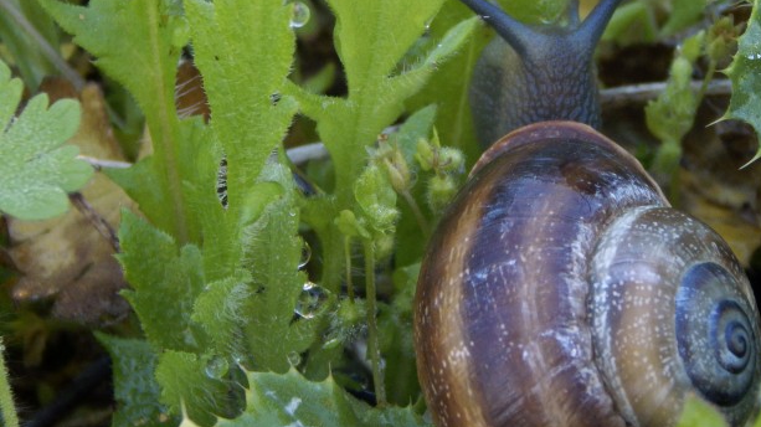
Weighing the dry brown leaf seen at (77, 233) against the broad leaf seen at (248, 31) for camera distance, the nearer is the broad leaf.
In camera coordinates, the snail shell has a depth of 5.0 inches.
